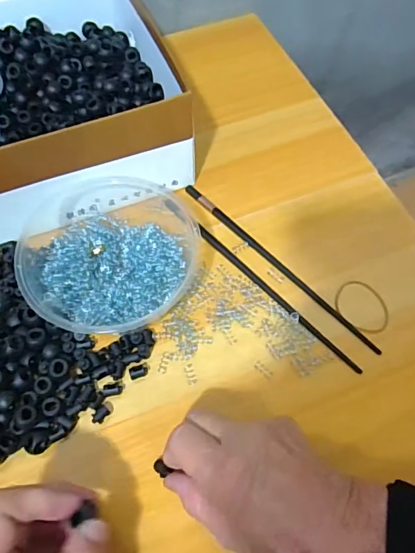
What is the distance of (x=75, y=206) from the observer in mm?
433

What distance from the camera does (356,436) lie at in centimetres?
34.6

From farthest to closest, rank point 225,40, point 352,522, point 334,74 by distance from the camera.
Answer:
point 334,74
point 225,40
point 352,522

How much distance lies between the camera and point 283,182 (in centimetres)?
47.4

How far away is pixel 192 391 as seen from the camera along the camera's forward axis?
36.6cm

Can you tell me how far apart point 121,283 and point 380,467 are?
0.803 feet

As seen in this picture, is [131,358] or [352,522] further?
[131,358]

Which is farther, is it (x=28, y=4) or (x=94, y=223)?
(x=28, y=4)

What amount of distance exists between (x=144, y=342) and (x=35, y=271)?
0.11 m

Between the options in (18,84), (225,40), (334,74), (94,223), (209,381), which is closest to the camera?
(209,381)

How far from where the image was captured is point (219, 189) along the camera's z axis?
46.5 cm

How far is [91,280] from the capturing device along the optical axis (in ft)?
1.27

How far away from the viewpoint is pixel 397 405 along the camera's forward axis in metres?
0.36

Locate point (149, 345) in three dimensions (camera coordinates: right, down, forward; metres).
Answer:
(-0.048, 0.057, 0.380)

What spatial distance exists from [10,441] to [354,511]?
24.3 centimetres

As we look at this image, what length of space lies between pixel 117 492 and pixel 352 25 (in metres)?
0.70

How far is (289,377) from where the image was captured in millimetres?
370

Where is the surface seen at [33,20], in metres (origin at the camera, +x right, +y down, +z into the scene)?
(-0.181, -0.267, 0.485)

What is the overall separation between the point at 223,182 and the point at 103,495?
0.30m

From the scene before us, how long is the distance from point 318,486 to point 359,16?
673 mm

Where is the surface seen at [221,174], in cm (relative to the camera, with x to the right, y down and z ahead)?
(1.4, -10.4, 47.5)

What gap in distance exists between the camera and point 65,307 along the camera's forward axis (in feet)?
1.21

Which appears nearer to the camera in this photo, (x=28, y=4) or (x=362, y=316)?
(x=362, y=316)
